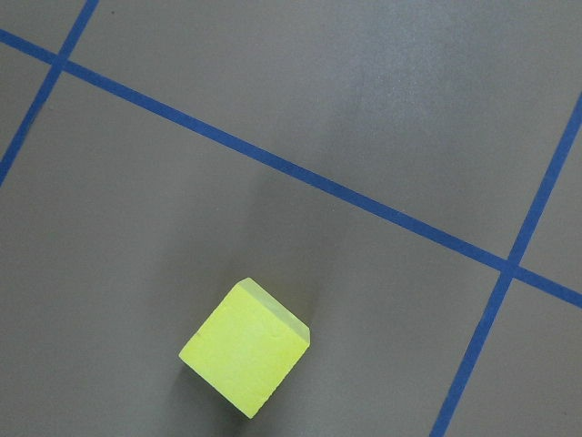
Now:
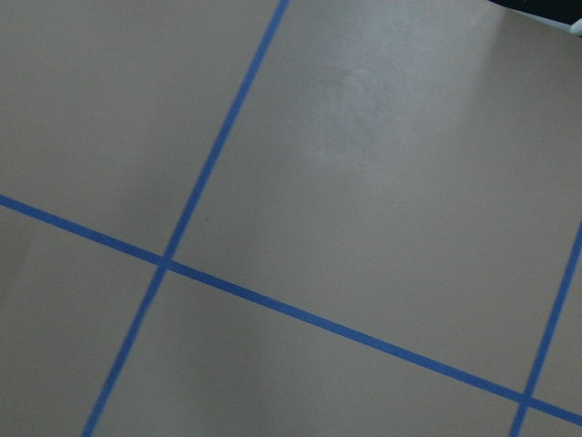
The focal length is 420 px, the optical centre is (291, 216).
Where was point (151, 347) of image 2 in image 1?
[33, 159]
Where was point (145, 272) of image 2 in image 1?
[33, 71]
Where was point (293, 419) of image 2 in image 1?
[196, 260]
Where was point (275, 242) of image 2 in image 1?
[192, 44]
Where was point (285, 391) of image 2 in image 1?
[189, 225]
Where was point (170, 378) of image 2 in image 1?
[52, 198]
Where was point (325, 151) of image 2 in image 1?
out of view
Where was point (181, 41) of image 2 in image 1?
out of view
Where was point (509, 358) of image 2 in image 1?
[486, 209]
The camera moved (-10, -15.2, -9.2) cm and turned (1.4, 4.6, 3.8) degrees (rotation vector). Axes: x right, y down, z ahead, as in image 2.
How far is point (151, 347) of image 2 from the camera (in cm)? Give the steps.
In image 1: (33, 159)
Lens distortion: small
Without the rotation = (33, 159) rotated by (-1.4, -4.6, -3.8) degrees = (-18, 186)
Shift in x = -18 - 151 = -169 px
Pixels from centre = -18 - 291 = -309 px
Depth = (focal length × move right - pixels from centre × move ahead) / shift = (420 × (-10) - (-309) × (-9.2)) / (-169) = (-4200 - 2842.8) / (-169) = -7042.8 / (-169) = 41.7 cm
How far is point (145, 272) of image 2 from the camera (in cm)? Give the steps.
In image 1: (33, 71)
Lens distortion: small
Without the rotation = (33, 71) rotated by (-1.4, -4.6, -3.8) degrees = (-23, 94)
Shift in y = 94 - 272 = -178 px
Pixels from centre = 94 - 216 = -122 px
Depth = (focal length × move down - pixels from centre × move ahead) / shift = (420 × (-15.2) - (-122) × (-9.2)) / (-178) = (-6384 - 1122.4) / (-178) = -7506.4 / (-178) = 42.2 cm
